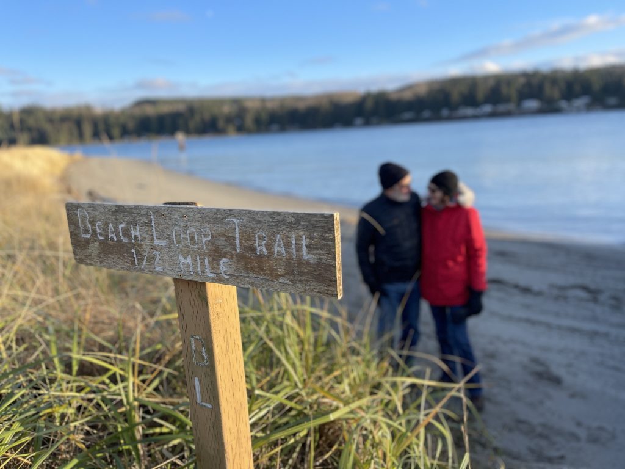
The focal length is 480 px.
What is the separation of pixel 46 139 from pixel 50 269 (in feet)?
120

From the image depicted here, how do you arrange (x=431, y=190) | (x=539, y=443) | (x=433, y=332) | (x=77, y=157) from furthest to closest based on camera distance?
1. (x=77, y=157)
2. (x=433, y=332)
3. (x=431, y=190)
4. (x=539, y=443)

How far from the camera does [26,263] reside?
3789 millimetres

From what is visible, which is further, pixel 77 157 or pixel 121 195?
pixel 77 157

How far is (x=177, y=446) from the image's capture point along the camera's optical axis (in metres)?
2.20

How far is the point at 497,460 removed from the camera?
2928mm

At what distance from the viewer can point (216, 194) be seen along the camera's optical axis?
17781mm

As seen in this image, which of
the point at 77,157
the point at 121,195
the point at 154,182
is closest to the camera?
the point at 121,195

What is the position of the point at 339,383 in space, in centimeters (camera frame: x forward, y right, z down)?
(286, 16, 90)

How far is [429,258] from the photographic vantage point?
12.6ft

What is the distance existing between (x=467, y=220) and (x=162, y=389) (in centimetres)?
244

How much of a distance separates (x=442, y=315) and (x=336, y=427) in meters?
1.77

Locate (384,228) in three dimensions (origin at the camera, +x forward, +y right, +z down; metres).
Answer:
(3.79, 0.57, -0.05)

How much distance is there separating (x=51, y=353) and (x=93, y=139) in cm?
749

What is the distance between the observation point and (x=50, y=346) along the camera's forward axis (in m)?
2.58

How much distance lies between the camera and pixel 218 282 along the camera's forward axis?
1508mm

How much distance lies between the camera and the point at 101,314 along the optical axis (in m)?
3.12

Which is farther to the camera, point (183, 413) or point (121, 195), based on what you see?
point (121, 195)

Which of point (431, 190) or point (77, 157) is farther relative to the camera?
point (77, 157)

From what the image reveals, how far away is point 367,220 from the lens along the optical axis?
3803 millimetres

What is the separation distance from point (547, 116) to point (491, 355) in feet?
261

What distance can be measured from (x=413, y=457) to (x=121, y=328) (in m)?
1.69

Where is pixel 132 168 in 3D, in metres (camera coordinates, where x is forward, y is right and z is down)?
(28.94, -10.95, -4.02)
